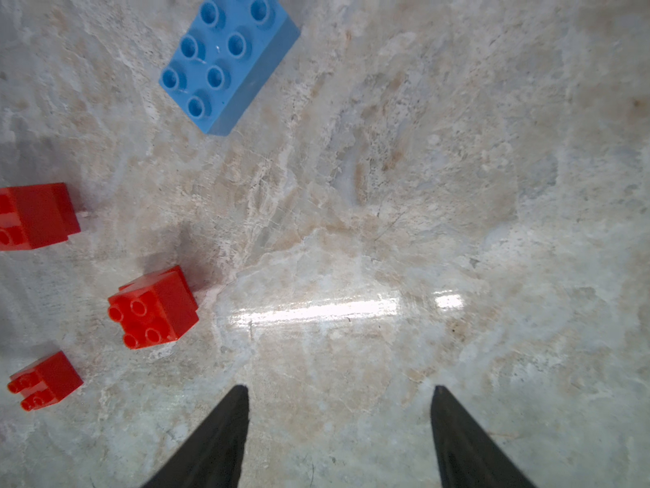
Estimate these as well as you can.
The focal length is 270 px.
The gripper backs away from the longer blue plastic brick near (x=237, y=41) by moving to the right.
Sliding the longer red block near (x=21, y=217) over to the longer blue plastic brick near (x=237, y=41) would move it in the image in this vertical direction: up.
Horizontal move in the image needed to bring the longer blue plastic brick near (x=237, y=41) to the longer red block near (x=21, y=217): left.
